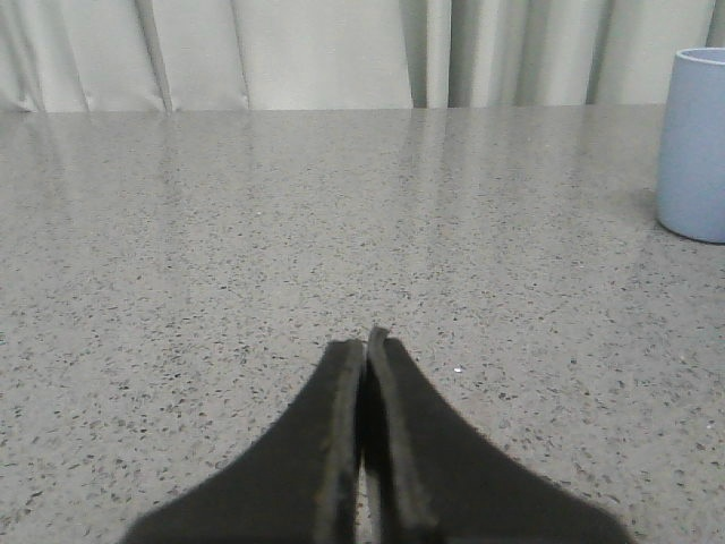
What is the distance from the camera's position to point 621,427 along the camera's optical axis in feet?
0.668

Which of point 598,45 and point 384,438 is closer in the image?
point 384,438

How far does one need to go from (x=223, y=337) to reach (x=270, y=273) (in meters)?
0.061

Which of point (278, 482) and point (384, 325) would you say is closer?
point (278, 482)

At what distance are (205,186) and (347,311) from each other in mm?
210

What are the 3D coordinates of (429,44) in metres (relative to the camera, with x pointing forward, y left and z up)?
(0.651, -0.078, 0.236)

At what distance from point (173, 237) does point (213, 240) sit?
27 millimetres

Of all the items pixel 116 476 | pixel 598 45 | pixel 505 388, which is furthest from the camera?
pixel 598 45

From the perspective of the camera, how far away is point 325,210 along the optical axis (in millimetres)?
388

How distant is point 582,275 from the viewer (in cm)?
30.4

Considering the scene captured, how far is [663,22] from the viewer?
0.663 meters

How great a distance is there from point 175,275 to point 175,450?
12.9 cm

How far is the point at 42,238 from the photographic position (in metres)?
0.348

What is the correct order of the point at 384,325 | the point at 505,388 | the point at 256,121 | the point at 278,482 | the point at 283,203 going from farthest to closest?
1. the point at 256,121
2. the point at 283,203
3. the point at 384,325
4. the point at 505,388
5. the point at 278,482

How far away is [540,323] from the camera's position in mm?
263

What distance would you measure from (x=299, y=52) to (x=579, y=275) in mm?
451

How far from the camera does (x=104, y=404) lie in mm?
215

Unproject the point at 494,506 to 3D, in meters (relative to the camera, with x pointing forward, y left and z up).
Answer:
(0.062, -0.014, -0.029)

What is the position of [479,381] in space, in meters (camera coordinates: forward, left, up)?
(0.226, -0.047, -0.055)

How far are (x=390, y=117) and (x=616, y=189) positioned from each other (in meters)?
0.282

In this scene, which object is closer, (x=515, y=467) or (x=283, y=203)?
(x=515, y=467)

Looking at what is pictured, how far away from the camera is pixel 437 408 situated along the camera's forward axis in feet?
0.287

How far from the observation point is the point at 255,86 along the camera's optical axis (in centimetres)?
65.5
